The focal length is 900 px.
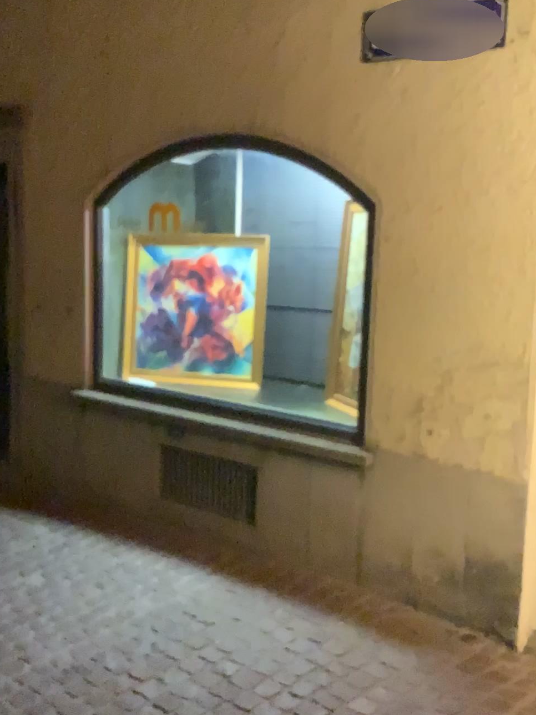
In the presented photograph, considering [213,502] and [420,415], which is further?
[213,502]

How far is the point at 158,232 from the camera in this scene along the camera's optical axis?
4.88 m

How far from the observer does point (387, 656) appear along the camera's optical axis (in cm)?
357

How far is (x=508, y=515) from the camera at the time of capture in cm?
372

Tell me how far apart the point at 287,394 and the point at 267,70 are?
67.3 inches

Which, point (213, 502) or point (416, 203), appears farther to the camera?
point (213, 502)

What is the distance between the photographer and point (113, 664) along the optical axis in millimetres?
3466

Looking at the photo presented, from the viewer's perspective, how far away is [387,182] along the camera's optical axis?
3929mm

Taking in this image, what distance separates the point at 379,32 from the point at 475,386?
1573 mm

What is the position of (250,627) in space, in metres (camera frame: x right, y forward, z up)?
(-0.07, 3.79, -1.13)

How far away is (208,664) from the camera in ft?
11.4

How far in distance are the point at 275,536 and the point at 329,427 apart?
2.17ft

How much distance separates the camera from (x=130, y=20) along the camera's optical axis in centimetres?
476

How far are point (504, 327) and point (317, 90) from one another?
1397mm

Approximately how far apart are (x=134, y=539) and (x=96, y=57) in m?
2.69

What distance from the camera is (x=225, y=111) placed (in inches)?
175

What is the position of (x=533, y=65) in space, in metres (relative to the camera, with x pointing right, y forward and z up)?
(1.02, 3.44, 1.12)

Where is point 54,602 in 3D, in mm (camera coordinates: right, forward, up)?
(-957, 4026, -1100)

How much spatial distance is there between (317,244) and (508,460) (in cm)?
136

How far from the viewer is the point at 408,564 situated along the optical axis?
406 cm
